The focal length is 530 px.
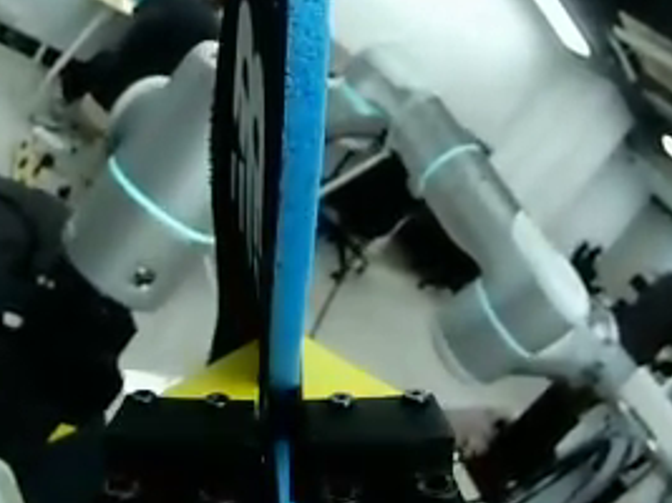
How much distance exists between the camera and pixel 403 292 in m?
4.122

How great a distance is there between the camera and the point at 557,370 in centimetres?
79.2

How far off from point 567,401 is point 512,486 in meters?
0.294

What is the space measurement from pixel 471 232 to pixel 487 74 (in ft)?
13.690

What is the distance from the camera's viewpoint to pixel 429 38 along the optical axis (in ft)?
12.588

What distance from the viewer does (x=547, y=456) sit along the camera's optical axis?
1.267 meters

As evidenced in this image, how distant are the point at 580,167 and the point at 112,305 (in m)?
5.564

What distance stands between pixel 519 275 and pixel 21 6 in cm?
314.1

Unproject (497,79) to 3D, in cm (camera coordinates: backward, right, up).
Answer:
(-443.3, 147.1, 148.3)

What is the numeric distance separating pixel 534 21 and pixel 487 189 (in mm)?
4356

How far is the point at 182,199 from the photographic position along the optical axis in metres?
0.333

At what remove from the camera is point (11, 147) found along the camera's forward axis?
84.82 inches

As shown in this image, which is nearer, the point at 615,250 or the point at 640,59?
the point at 640,59

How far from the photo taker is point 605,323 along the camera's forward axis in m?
0.836

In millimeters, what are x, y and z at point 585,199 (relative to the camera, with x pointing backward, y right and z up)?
(-6150, 3130, 518)

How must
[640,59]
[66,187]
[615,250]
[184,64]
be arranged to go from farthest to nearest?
[615,250] → [640,59] → [66,187] → [184,64]

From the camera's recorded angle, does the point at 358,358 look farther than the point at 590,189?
No

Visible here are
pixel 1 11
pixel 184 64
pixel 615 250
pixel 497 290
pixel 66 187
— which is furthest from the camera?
pixel 615 250

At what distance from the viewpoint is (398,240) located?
4.669m

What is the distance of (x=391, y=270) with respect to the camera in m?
4.317

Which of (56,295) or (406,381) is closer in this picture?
(56,295)

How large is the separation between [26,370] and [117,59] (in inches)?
77.64

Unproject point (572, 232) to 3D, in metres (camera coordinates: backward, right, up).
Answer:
(-6.475, 3.082, 0.130)
